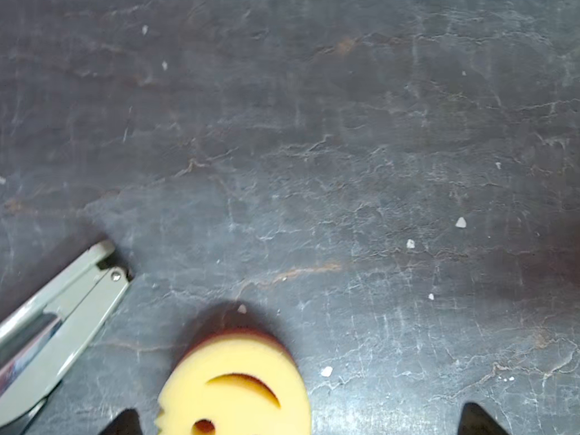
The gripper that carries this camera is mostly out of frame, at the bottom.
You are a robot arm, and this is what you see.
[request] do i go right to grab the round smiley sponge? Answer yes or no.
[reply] no
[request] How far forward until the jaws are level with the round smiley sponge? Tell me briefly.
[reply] Around 9.9 centimetres to go.
